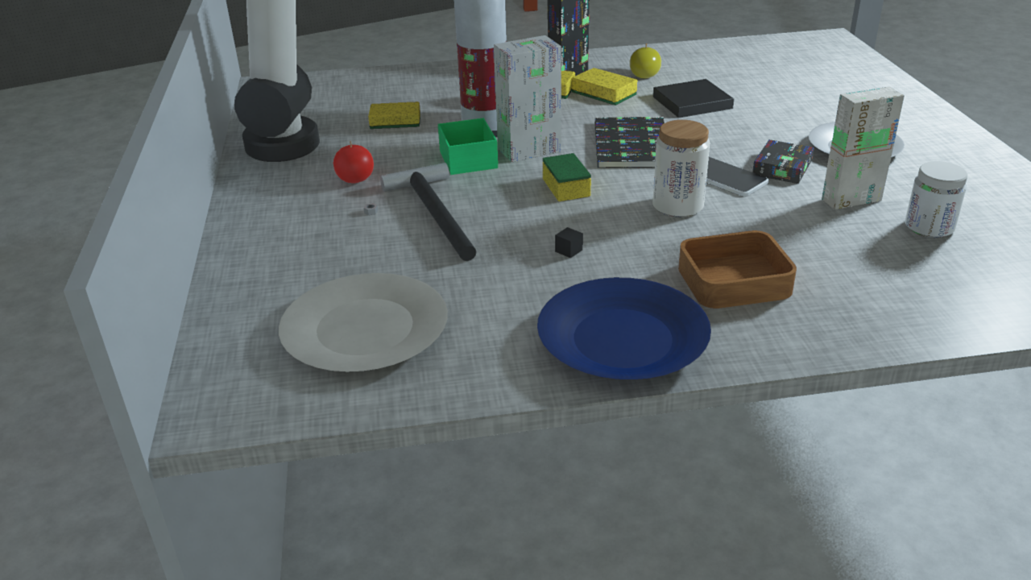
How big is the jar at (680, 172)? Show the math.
Physical size ~ 14.6 cm
Endpoints: (676, 217), (685, 119)
Size in pixels = sqrt((685 - 676)**2 + (217 - 119)**2) = 98 px
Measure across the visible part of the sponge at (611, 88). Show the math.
Physical size ~ 12.6 cm
Endpoints: (573, 77), (635, 95)
Size in pixels = sqrt((635 - 573)**2 + (95 - 77)**2) = 65 px
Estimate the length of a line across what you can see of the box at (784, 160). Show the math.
Physical size ~ 8.2 cm
Endpoints: (757, 156), (808, 165)
Size in pixels = sqrt((808 - 757)**2 + (165 - 156)**2) = 52 px
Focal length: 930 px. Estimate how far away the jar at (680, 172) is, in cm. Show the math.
Distance from the camera = focal length * physical size / size in pixels = 930 * 14.6 / 98 = 138.6 cm
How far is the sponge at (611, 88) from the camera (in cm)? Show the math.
Distance from the camera = focal length * physical size / size in pixels = 930 * 12.6 / 65 = 180.3 cm
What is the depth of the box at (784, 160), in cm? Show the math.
Distance from the camera = focal length * physical size / size in pixels = 930 * 8.2 / 52 = 146.7 cm
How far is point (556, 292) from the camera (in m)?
1.27
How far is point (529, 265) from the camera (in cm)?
132.8
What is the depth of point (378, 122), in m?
1.72
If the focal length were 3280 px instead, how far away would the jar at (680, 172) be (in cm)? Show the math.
Distance from the camera = focal length * physical size / size in pixels = 3280 * 14.6 / 98 = 488.7 cm
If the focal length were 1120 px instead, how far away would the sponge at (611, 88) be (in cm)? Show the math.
Distance from the camera = focal length * physical size / size in pixels = 1120 * 12.6 / 65 = 217.1 cm
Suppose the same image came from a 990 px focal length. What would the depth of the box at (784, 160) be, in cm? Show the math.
Distance from the camera = focal length * physical size / size in pixels = 990 * 8.2 / 52 = 156.1 cm
